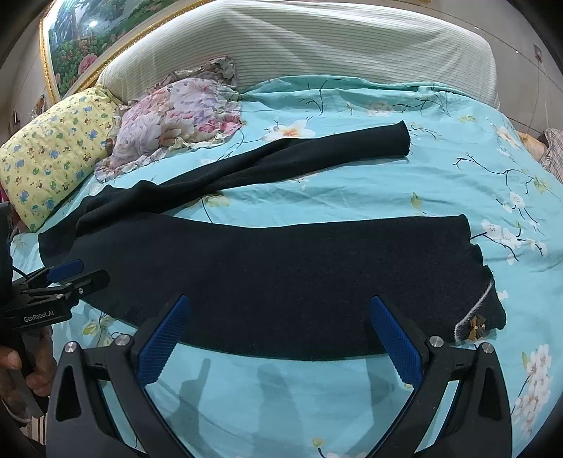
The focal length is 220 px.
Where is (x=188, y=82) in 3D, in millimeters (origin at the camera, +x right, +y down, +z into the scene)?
(-240, -396, 437)

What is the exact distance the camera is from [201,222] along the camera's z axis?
0.243 meters

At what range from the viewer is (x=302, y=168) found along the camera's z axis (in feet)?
0.914

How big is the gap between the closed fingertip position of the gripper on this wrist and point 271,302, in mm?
30

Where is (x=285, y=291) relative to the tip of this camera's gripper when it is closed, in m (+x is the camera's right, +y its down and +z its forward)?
(0.004, 0.008, 0.027)

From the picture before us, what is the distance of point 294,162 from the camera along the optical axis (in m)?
0.279

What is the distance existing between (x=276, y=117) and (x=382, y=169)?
305mm

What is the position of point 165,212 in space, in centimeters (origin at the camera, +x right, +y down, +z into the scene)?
(-17.0, -3.0, 29.0)

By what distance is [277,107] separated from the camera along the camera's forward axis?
0.469m

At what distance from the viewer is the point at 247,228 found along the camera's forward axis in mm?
221

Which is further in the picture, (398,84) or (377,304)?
(398,84)

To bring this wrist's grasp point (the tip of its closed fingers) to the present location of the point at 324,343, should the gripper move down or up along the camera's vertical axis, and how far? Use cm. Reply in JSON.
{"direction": "down", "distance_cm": 3.4}

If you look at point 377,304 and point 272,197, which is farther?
point 272,197

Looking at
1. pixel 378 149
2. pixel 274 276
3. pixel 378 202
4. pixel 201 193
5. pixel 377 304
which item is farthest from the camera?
pixel 201 193

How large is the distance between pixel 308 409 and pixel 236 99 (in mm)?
621

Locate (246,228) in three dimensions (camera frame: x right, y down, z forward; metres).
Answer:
(-0.034, -0.004, 0.221)

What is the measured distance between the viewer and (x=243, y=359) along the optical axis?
0.429 ft

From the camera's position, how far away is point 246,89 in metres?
0.494

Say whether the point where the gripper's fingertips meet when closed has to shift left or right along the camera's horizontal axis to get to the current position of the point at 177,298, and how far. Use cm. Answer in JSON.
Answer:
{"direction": "left", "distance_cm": 5.4}

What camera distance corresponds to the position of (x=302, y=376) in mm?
112

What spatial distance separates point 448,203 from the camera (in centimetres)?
17.7

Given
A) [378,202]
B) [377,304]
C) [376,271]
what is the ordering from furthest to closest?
1. [378,202]
2. [376,271]
3. [377,304]

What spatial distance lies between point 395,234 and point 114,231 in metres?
0.362

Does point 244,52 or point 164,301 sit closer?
point 164,301

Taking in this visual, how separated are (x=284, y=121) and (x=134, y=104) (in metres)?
0.504

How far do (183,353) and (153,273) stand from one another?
0.322 ft

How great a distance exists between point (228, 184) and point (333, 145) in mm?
152
